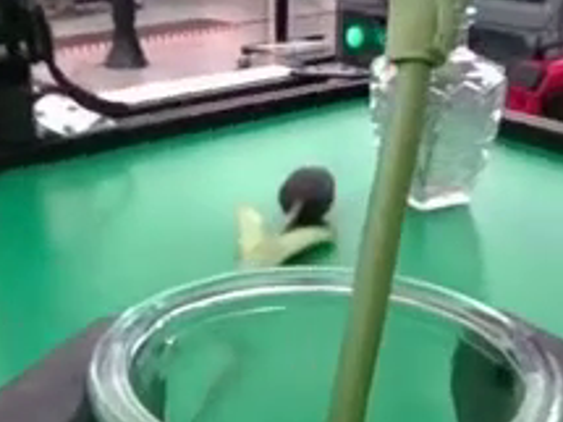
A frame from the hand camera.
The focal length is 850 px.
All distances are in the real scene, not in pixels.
The spot at (x=92, y=250) lies at a distance from the spot at (x=124, y=171) of about 0.152m.
From the viewpoint of this photo, the spot at (x=485, y=14) is 3.801m away.
Looking through the camera, the spot at (x=472, y=142) is about 0.584m away.
The camera depth at the spot at (x=92, y=250) is 0.551m.
The depth of the spot at (x=236, y=176) is 0.678m.
Measured from the camera, the spot at (x=312, y=176) is 0.574m away.
The image puts the spot at (x=315, y=342) at a depth of 0.116m.
Seen from the camera, the spot at (x=124, y=171) lies at a depth of 0.691m.
